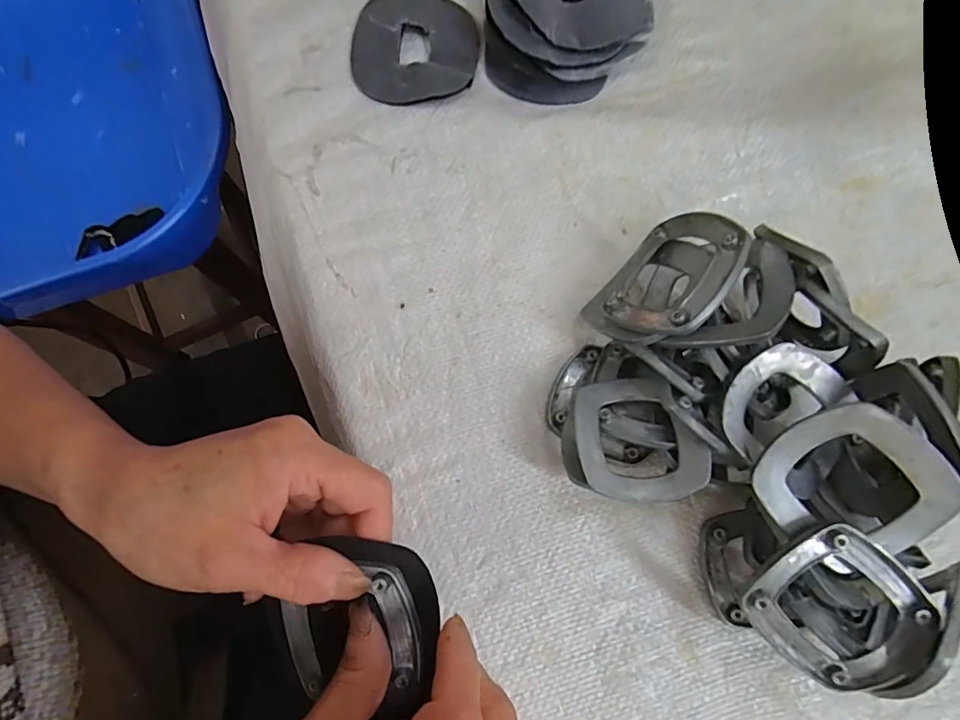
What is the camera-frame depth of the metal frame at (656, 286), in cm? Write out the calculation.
Edges: (729, 219), (622, 340)
True size across the line of sight ≈ 7.9 cm
Size in pixels = sqrt((729 - 622)^2 + (340 - 219)^2) = 162 px
Focal length ≈ 490 px
Depth = focal length * true size / size in pixels = 490 * 7.9 / 162 = 23.9 cm
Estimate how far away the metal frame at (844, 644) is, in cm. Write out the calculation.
Edges: (781, 554), (914, 677)
True size across the line of sight ≈ 7.2 cm
Size in pixels = sqrt((914 - 781)^2 + (677 - 554)^2) = 181 px
Depth = focal length * true size / size in pixels = 490 * 7.2 / 181 = 19.5 cm
